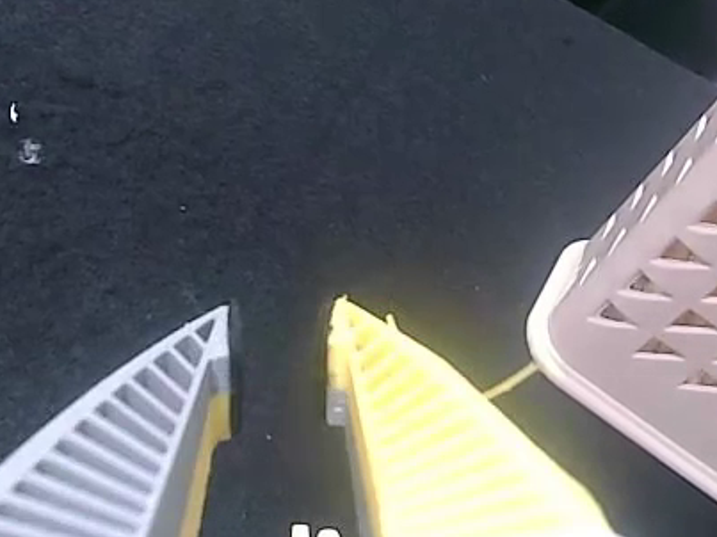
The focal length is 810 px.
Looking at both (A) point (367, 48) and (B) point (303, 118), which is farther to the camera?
(A) point (367, 48)

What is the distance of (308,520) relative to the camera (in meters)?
0.21

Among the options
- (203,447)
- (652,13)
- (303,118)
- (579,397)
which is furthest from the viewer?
(652,13)

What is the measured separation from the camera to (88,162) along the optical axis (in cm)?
24.7

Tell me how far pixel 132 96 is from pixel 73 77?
20mm

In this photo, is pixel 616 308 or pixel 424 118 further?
pixel 424 118

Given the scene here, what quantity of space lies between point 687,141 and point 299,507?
15.0cm

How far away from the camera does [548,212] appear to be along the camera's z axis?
315mm

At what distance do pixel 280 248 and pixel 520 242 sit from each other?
0.09 metres

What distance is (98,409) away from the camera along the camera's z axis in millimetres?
109

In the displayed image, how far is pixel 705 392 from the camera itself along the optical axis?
0.794 ft

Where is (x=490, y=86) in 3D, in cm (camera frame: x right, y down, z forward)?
(5.8, -8.0, 35.0)

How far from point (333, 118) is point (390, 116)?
26 mm

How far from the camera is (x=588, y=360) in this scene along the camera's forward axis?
0.26 meters

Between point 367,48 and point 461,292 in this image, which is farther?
point 367,48

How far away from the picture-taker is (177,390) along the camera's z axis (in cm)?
11.5

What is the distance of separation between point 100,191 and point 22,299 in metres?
0.04

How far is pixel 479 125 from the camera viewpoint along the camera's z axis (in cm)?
33.1

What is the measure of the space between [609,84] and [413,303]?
0.19m

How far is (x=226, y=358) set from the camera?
0.419 feet

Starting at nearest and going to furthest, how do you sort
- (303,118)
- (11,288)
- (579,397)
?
(11,288)
(579,397)
(303,118)

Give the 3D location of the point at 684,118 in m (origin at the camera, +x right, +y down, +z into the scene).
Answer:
(0.156, -0.072, 0.391)

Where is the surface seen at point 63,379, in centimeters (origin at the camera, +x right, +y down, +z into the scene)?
(-7.5, 2.8, 20.6)
